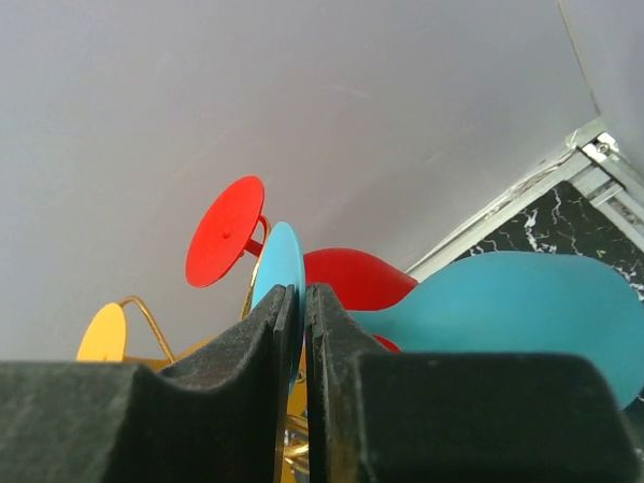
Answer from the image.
closest to cam between the surface at (457, 98) and the surface at (226, 312)?
The surface at (457, 98).
closest to cam between the surface at (192, 104) and the surface at (386, 175)?
The surface at (192, 104).
What's the straight distance from the surface at (247, 261) over to the surface at (226, 312)? Roughly is fine.
Approximately 9 centimetres.
